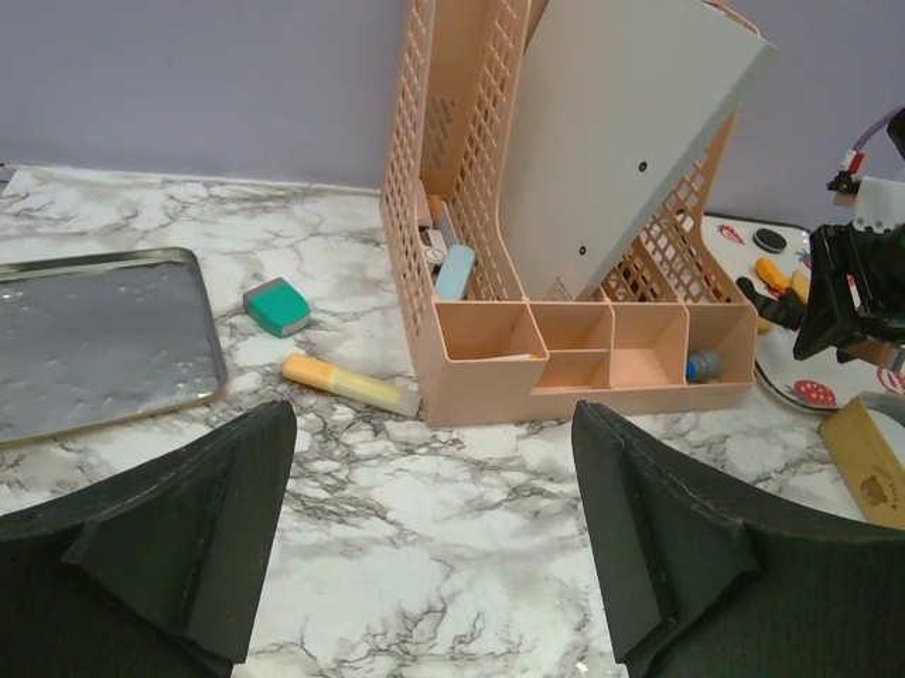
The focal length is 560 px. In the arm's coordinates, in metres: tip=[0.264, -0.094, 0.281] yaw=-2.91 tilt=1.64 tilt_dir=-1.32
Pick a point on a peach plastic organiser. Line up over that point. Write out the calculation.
Peach plastic organiser: pixel (627, 367)
Going straight down, the gripper lands at: (354, 673)
Error right in the picture ≈ 0.228 m
Error up in the picture ≈ 0.270 m
Picture right, in the arm's axes = (cos(yaw), sin(yaw)) = (cos(-2.91), sin(-2.91)) = (-0.973, -0.230)
Picture up, in the arm's axes = (-sin(yaw), cos(yaw)) = (0.230, -0.973)
Move = error right × picture right + error up × picture up = 0.228 × (-0.973, -0.230) + 0.270 × (0.230, -0.973) = (-0.160, -0.315) m
Goal = tip + move = (0.264, -0.094) + (-0.160, -0.315) = (0.104, -0.409) m
Distance to move = √((-0.160)² + (-0.315)²) = 0.353 m
Lined up before moving (within 0.02 m)? 0.353 ≥ 0.02, so no
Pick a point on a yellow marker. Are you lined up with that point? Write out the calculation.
Yellow marker: pixel (306, 370)
Going straight down, the gripper lands at: (354, 673)
Error right in the picture ≈ -0.069 m
Error up in the picture ≈ 0.216 m
Picture right, in the arm's axes = (cos(yaw), sin(yaw)) = (cos(-2.91), sin(-2.91)) = (-0.973, -0.230)
Picture up, in the arm's axes = (-sin(yaw), cos(yaw)) = (0.230, -0.973)
Move = error right × picture right + error up × picture up = -0.069 × (-0.973, -0.230) + 0.216 × (0.230, -0.973) = (0.117, -0.194) m
Goal = tip + move = (0.264, -0.094) + (0.117, -0.194) = (0.381, -0.288) m
Distance to move = √(0.117² + (-0.194)²) = 0.227 m
Lined up (within 0.02 m)? 0.227 ≥ 0.02, so no
